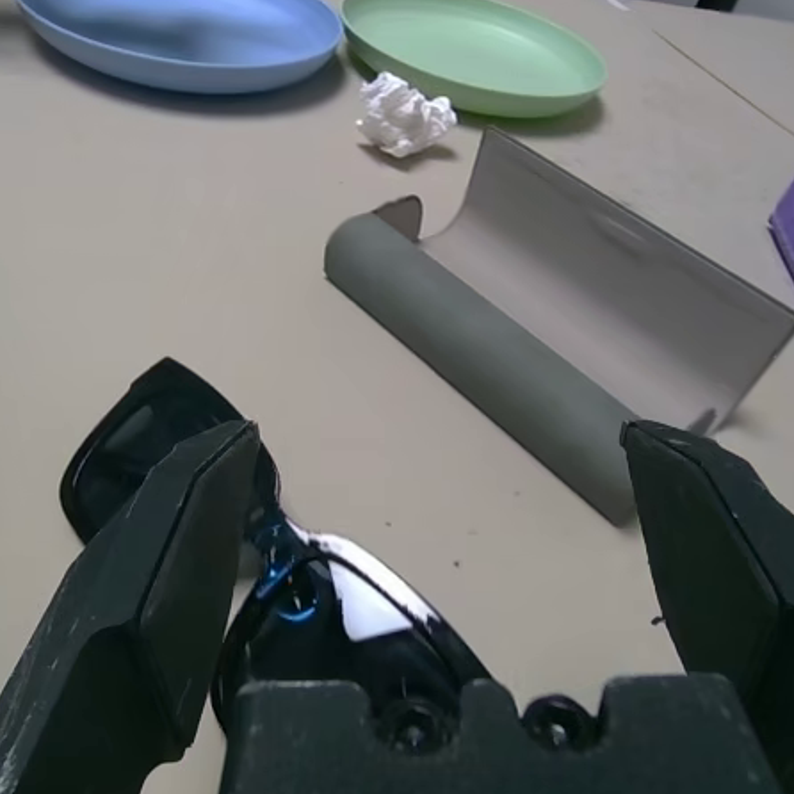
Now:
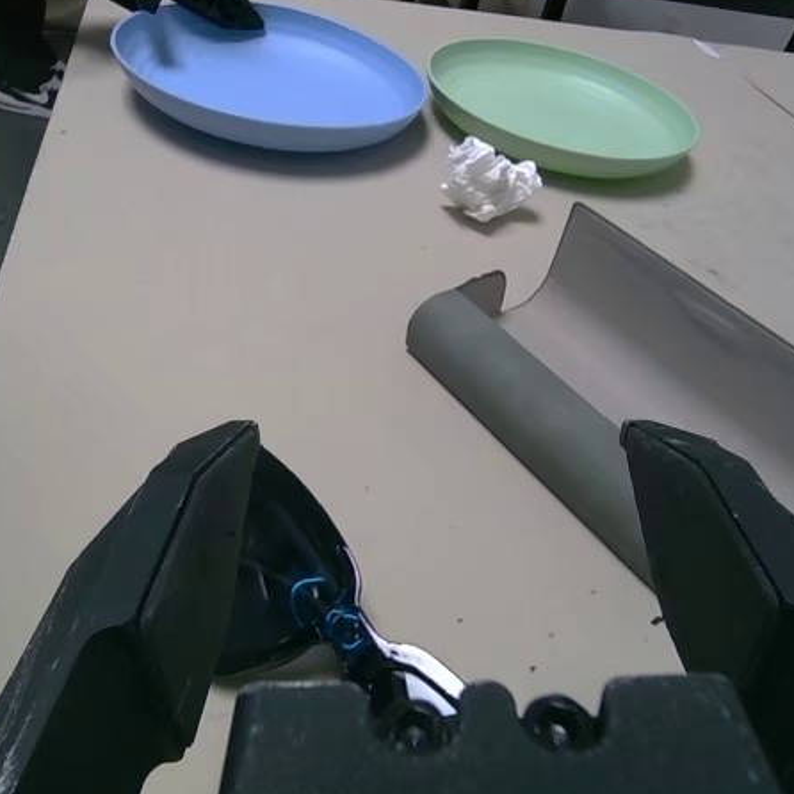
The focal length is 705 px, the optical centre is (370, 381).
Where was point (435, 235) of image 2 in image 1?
[352, 172]
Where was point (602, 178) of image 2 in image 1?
[515, 117]
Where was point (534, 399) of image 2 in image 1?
[452, 312]
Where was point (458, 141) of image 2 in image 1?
[372, 79]
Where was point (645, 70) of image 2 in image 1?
[557, 20]
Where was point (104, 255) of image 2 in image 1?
[8, 191]
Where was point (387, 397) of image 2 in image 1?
[307, 320]
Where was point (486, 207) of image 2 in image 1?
[402, 142]
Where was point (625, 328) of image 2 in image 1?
[539, 249]
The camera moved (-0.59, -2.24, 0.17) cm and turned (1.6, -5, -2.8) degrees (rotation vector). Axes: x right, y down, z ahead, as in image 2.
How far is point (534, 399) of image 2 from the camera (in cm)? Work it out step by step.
Same point in image 1: (452, 312)
Lens distortion: small
Corrected for the turn = (452, 312) rotated by (-1.6, 5, 2.8) degrees = (518, 337)
Shift in y = 337 − 399 = -62 px
Pixels from centre = 337 − 381 = -44 px
Depth = (focal length × move down − pixels from centre × move ahead) / shift = (705 × (-2.24) − (-44) × 0.17) / (-62) = (-1579.2 − (-7.48)) / (-62) = -1571.72 / (-62) = 25.4 cm
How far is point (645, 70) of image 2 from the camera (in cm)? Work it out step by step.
Same point in image 1: (557, 20)
Lens distortion: small
Corrected for the turn = (557, 20) rotated by (-1.6, 5, 2.8) degrees = (639, 46)
Shift in y = 46 − 70 = -24 px
Pixels from centre = 46 − 381 = -335 px
Depth = (focal length × move down − pixels from centre × move ahead) / shift = (705 × (-2.24) − (-335) × 0.17) / (-24) = (-1579.2 − (-56.95)) / (-24) = -1522.25 / (-24) = 63.4 cm
